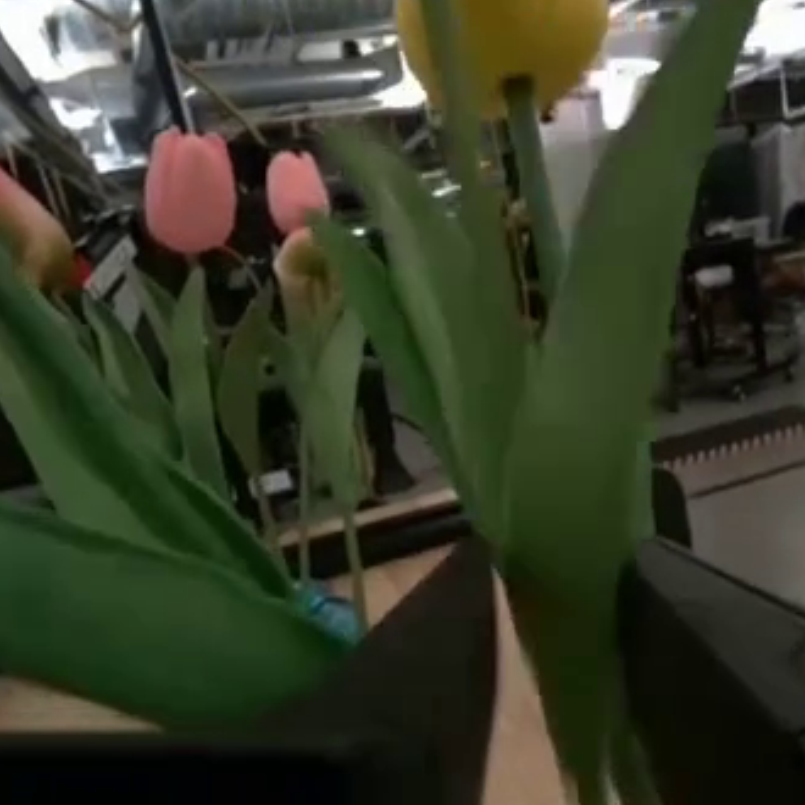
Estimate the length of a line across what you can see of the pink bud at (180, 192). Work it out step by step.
Physical span ≈ 3.4 cm
Endpoints: (145, 192), (235, 192)
Span in the image = 235 - 145 = 90 px
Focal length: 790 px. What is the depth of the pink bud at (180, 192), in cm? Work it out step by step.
Distance = focal length × physical span / span in the image = 790 × 3.4 / 90 = 29.8 cm
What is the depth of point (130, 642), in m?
0.099
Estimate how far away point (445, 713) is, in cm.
6.3
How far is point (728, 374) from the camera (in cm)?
496.0
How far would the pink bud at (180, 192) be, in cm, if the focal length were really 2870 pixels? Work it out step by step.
Distance = focal length × physical span / span in the image = 2870 × 3.4 / 90 = 108.4 cm
